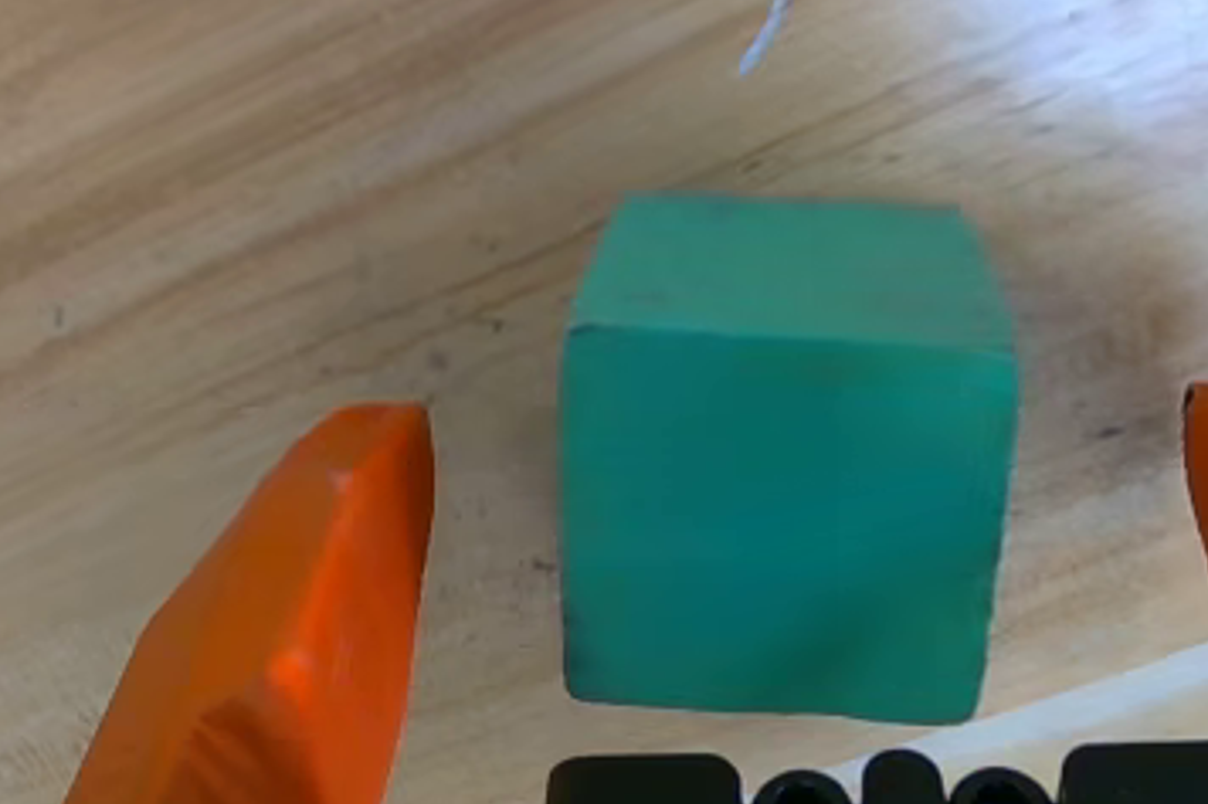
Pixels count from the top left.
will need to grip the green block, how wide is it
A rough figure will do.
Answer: About 40 millimetres.
